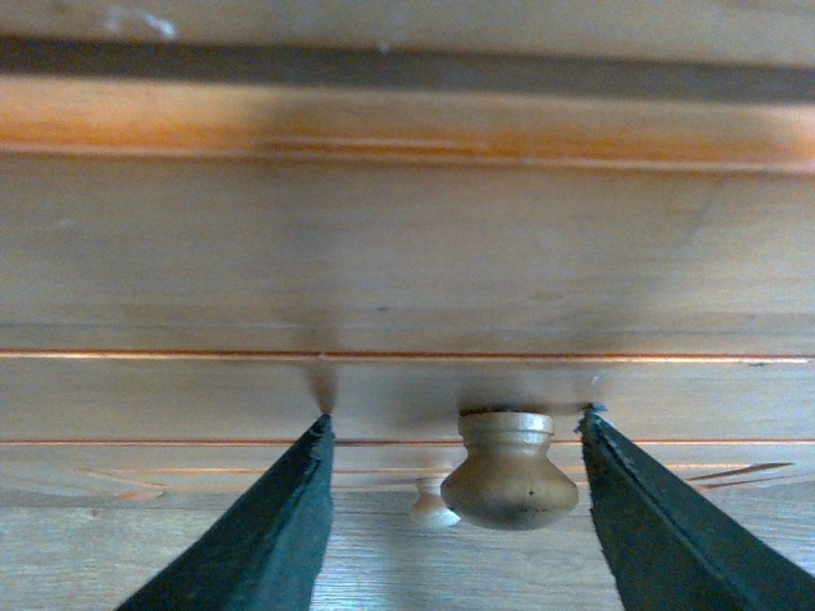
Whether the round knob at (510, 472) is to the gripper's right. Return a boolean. True
